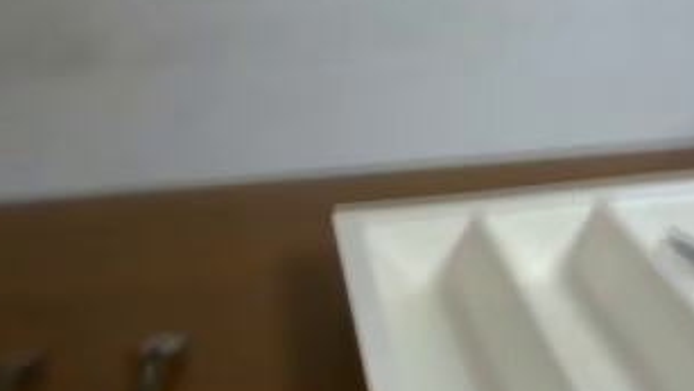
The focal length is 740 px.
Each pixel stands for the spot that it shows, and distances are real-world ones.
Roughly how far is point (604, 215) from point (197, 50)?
0.338m

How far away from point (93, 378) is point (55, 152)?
0.858 ft

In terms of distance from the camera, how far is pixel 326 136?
0.642 meters

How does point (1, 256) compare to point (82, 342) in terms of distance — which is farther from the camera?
point (1, 256)

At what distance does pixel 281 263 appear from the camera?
53.4 centimetres

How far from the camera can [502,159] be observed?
2.190 ft

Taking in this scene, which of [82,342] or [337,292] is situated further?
[337,292]

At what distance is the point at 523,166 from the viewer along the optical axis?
0.658 metres

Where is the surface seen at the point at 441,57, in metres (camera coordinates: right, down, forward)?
(0.079, -0.116, 0.620)

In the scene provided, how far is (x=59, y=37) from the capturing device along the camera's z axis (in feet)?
1.901

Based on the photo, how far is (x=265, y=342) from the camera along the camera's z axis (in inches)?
17.94

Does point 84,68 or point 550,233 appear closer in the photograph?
point 550,233

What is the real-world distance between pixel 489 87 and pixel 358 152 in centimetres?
12.6

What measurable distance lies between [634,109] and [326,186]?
11.08 inches

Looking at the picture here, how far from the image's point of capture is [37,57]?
58.4 centimetres

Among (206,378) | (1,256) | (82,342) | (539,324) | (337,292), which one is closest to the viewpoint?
(539,324)

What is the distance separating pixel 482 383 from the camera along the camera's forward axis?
42.2cm

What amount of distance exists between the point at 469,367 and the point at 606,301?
10.5 cm

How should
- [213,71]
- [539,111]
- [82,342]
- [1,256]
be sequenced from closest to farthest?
[82,342], [1,256], [213,71], [539,111]

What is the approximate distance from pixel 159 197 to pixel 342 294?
0.219 m

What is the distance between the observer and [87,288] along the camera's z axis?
1.680ft

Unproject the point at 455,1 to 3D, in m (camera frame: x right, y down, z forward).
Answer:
(0.087, -0.158, 0.600)

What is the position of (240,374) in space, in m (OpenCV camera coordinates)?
(-0.063, 0.105, 0.431)
